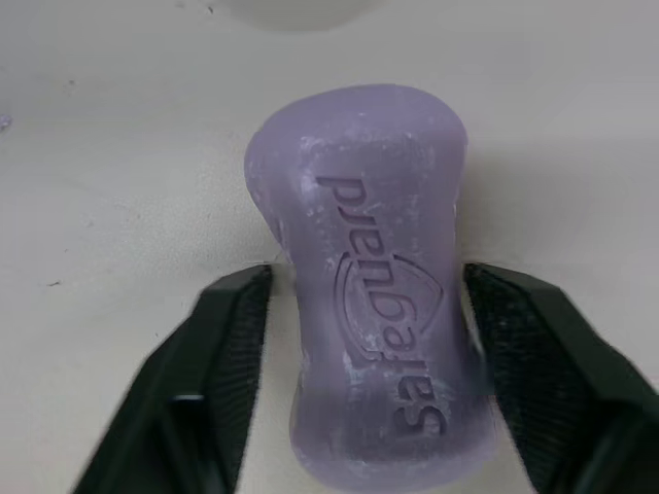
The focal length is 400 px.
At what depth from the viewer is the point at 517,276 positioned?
8.6 cm

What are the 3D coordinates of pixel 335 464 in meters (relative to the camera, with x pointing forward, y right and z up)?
(0.081, 0.001, -0.044)

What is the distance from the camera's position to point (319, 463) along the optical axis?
3.24 inches

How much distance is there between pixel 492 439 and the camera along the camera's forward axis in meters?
0.085

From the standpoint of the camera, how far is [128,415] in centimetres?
6.1

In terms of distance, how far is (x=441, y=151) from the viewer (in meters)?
0.082

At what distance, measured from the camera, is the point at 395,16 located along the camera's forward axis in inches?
3.98

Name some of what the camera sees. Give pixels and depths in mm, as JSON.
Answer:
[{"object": "soap", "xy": [366, 288], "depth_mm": 82}]

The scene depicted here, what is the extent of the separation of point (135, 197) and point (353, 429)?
0.081 metres

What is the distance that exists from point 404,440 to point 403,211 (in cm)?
4.6

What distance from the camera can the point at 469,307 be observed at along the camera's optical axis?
100 millimetres

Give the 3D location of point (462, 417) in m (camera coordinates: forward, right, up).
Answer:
(0.081, 0.027, -0.035)

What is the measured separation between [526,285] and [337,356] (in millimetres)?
41

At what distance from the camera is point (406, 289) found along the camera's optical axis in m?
0.082

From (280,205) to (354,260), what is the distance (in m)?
0.020

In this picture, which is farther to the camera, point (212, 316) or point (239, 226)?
point (239, 226)

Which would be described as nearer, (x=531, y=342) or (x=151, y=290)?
(x=531, y=342)
